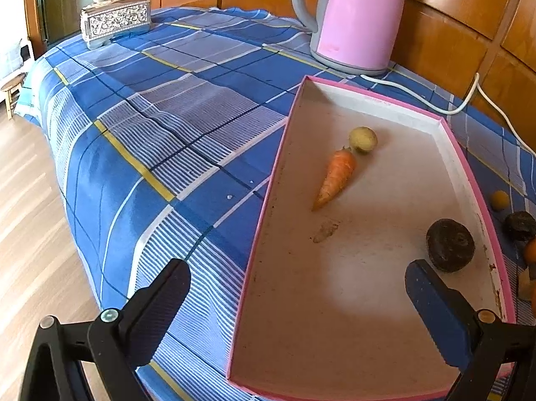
Prompt: Would you mind estimating how wide the small potato @ (x=363, y=139) is? (in meters)
Response: about 0.027 meters

Prompt: Say the depth of the pink tray. (in meters)
Response: about 0.132 meters

Prompt: From where the camera stands, is the yellow round fruit @ (x=498, y=199) or the carrot @ (x=342, y=163) closer?
Response: the carrot

Prompt: what's the real distance the yellow round fruit @ (x=498, y=199) to the carrot @ (x=342, y=163)
(in meters)
Response: about 0.211 meters

